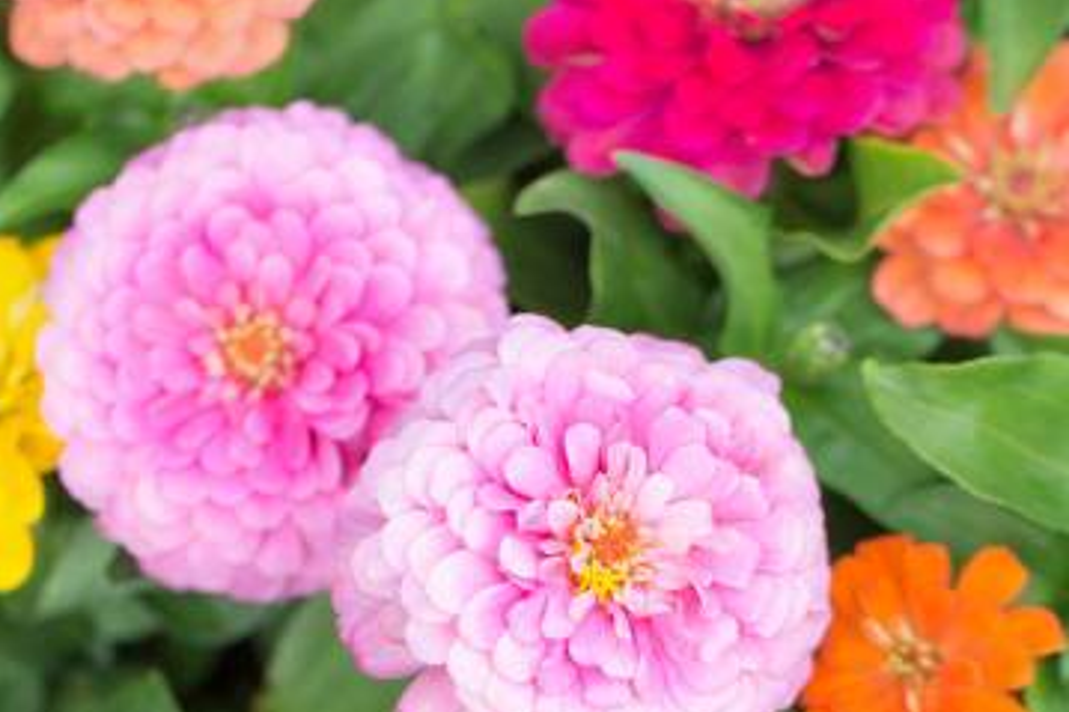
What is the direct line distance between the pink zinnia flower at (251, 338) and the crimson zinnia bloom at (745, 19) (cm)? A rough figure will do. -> 11 centimeters
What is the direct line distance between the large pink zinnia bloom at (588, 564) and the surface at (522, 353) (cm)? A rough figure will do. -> 4 centimeters
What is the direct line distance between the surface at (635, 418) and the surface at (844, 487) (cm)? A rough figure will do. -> 10 centimeters
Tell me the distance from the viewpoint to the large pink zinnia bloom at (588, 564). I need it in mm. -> 491 millimeters
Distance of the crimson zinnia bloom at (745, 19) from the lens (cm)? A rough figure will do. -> 57 centimeters
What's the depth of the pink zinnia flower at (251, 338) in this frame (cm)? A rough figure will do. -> 55 centimeters
